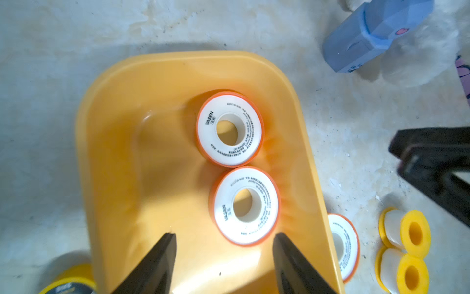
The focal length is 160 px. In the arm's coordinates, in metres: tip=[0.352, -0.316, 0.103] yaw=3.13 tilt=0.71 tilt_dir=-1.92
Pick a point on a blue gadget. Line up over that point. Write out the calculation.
Blue gadget: pixel (376, 33)
Going straight down, the gripper lands at: (211, 218)
Gap right in the picture ~ 0.185 m
Gap up in the picture ~ 0.189 m
Picture right, in the arm's axes = (cos(yaw), sin(yaw)) = (cos(3.13), sin(3.13)) = (-1.000, 0.012)
Picture up, in the arm's axes = (-sin(yaw), cos(yaw)) = (-0.012, -1.000)
Move = gap right * picture right + gap up * picture up = 0.185 * (-1.000, 0.012) + 0.189 * (-0.012, -1.000) = (-0.187, -0.187) m
Goal = tip + move = (0.352, -0.316) + (-0.187, -0.187) = (0.165, -0.503) m
Length of the move = sqrt((-0.187)**2 + (-0.187)**2) = 0.264 m
Lined up before the move (within 0.02 m)? 0.264 >= 0.02, so no
